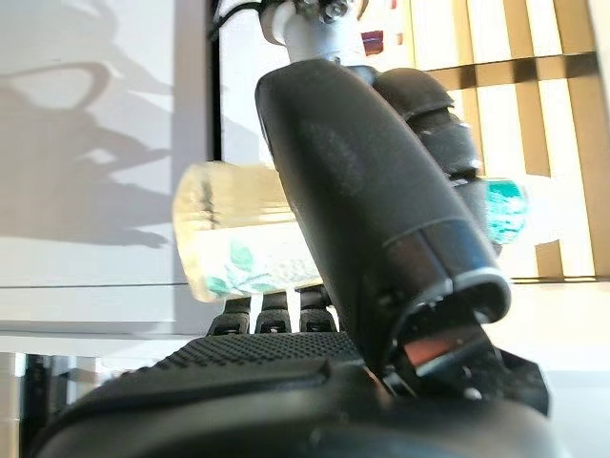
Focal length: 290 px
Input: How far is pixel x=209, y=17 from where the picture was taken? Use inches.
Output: 12.9 in
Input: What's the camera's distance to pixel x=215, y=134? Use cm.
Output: 31.7 cm
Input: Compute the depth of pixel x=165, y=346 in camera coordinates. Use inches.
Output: 11.7 in
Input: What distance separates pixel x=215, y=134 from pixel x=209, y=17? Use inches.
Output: 5.4 in
